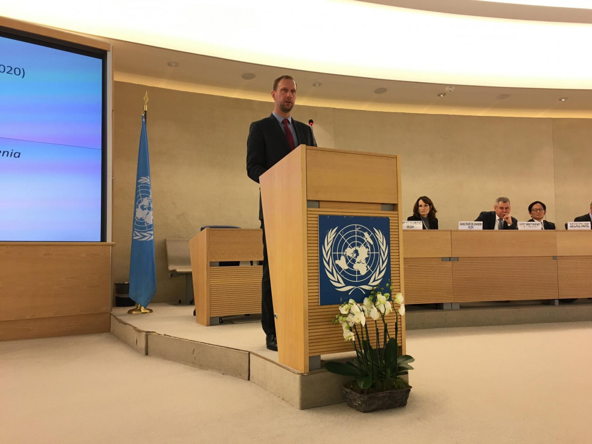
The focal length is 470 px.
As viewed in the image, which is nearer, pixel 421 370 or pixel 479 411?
pixel 479 411

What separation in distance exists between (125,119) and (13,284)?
9.98ft

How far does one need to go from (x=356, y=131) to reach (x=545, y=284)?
389 centimetres

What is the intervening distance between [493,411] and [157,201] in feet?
17.8

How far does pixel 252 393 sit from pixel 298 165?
1.13 m

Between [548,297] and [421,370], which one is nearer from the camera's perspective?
[421,370]

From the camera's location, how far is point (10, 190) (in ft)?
13.5

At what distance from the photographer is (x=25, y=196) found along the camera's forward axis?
4199mm

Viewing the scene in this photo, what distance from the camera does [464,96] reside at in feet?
23.9

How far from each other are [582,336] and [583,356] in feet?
2.90

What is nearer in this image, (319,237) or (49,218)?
(319,237)

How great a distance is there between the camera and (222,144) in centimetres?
692

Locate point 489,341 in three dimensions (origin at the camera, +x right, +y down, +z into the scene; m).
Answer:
(1.50, 0.93, 3.66)

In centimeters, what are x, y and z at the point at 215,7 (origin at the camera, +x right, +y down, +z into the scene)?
(-89, -239, 524)

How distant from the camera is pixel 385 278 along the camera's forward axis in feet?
7.13

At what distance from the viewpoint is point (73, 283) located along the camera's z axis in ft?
14.3

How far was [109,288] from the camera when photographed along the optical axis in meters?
4.54

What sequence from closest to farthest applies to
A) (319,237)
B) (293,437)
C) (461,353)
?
(293,437)
(319,237)
(461,353)

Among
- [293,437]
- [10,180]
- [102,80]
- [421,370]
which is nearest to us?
[293,437]

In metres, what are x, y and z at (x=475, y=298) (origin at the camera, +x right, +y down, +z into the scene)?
(1.70, 0.72, 4.44)

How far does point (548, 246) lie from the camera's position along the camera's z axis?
4598 mm

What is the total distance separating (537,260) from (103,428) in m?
4.15

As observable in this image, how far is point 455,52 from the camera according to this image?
21.6ft
